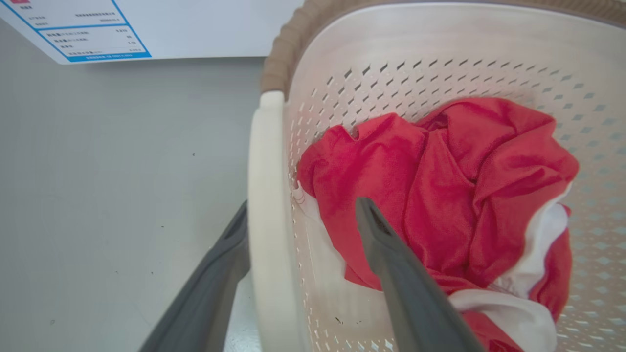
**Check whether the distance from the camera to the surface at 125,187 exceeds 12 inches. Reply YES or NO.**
NO

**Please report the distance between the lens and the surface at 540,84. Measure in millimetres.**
about 191 millimetres

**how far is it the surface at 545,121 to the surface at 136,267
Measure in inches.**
about 14.1 inches

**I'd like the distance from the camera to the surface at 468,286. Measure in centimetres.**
about 16.4 centimetres

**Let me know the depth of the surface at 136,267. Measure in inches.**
about 7.7 inches

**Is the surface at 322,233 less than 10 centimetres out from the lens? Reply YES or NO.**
NO

